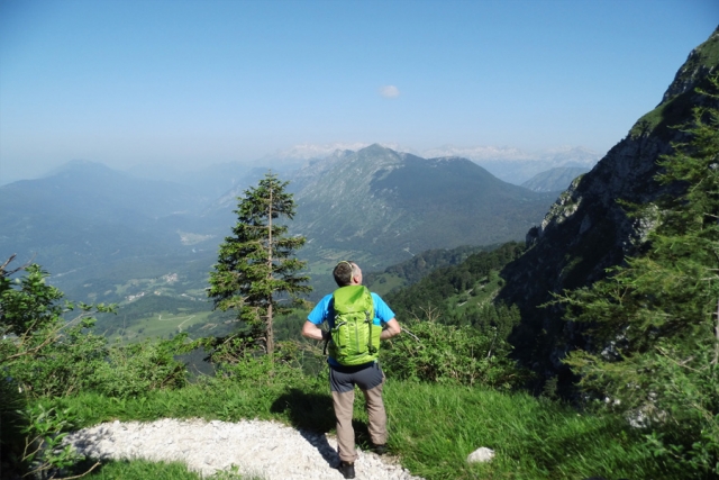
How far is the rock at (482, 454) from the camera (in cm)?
428.1
